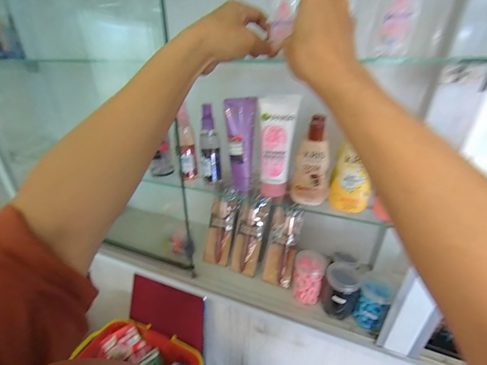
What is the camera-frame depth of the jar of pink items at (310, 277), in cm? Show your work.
Edges: (315, 251), (300, 302)
Actual span parallel to the image plane ~ 10.3 cm
Span in the image = sqrt((315 - 300)**2 + (302 - 251)**2) = 53 px
Focal length ~ 230 px
Distance from the camera = focal length * actual span / span in the image = 230 * 10.3 / 53 = 44.7 cm
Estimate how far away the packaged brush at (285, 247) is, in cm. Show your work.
Edges: (292, 207), (276, 285)
Actual span parallel to the image plane ~ 16.7 cm
Span in the image = sqrt((292 - 276)**2 + (285 - 207)**2) = 80 px
Distance from the camera = focal length * actual span / span in the image = 230 * 16.7 / 80 = 48.0 cm
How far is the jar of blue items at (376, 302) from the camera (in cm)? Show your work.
Edges: (382, 274), (365, 329)
Actual span parallel to the image plane ~ 10.0 cm
Span in the image = sqrt((382 - 365)**2 + (329 - 274)**2) = 58 px
Distance from the camera = focal length * actual span / span in the image = 230 * 10.0 / 58 = 39.7 cm
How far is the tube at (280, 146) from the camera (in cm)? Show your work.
Edges: (279, 95), (279, 196)
Actual span parallel to the image plane ~ 16.4 cm
Span in the image = 196 - 95 = 101 px
Distance from the camera = focal length * actual span / span in the image = 230 * 16.4 / 101 = 37.3 cm
